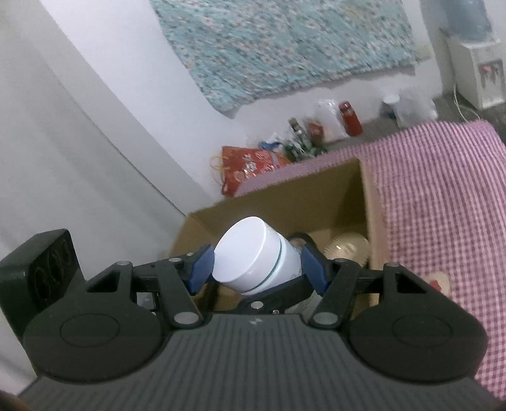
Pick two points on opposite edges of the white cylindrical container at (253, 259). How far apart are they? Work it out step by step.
True size ≈ 3.9 cm
Edges: (234, 289), (279, 233)
Size in pixels = sqrt((279 - 234)^2 + (289 - 233)^2) = 72 px
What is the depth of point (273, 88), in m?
1.300
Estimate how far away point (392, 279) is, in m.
0.071
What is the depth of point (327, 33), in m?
0.975
